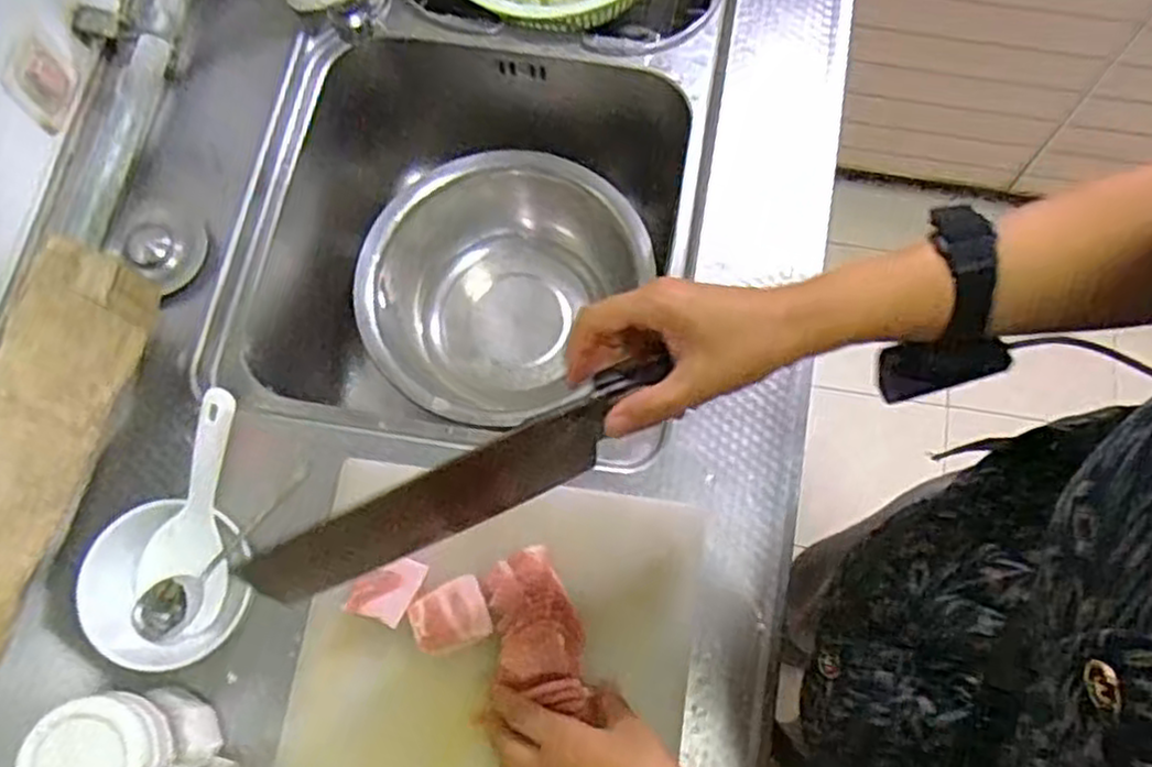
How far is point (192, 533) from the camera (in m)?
0.518
